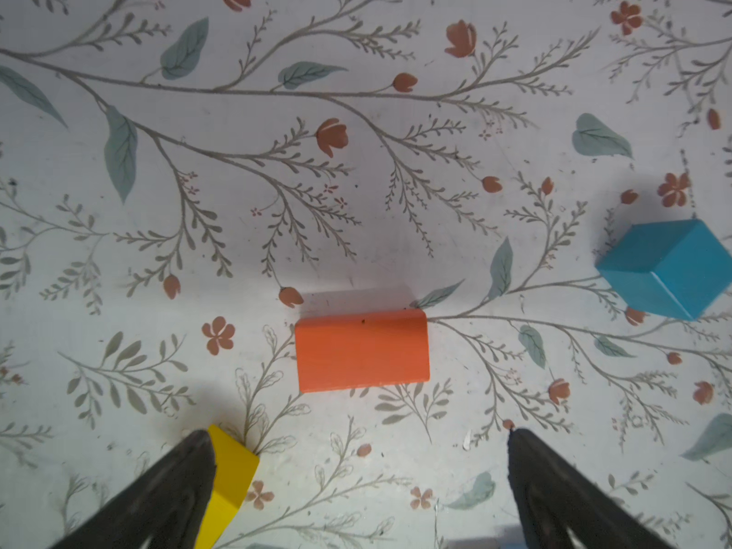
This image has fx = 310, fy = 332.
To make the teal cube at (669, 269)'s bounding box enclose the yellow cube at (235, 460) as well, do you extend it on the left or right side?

Left.

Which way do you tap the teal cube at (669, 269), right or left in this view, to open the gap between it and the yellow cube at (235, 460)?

Right.

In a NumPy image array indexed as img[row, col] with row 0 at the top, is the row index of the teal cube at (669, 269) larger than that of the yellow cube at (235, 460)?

No.

